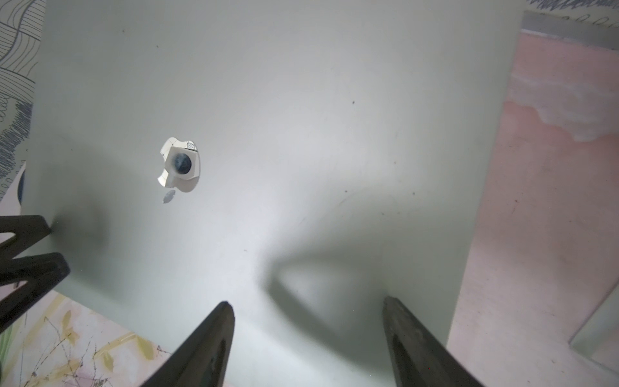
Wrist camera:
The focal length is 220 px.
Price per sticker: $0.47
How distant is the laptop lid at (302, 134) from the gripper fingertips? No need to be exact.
Distance from the fingertips to the laptop lid at (302, 134): 8 cm.
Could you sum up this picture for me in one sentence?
A pale silver laptop with an Apple logo lies closed on a patterned surface, with dark gripper fingers reaching in from the edge of the view.
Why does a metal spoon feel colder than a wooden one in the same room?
Metal conducts heat away from your hand faster than wood does.
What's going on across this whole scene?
A smooth, pale grey laptop lid with an apple-shaped logo fills most of the view. Dark gripper fingers come in from the bottom and the left side, casting soft shadows on it. Around it are a pink area on the right, line-patterned grey and white areas at the top corners, and a yellowish floral-looking pattern at the lower left.
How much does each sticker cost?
Each sticker costs $0.47.
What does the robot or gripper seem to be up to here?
It seems to be reaching toward a laptop, though the exact task isn't clear.
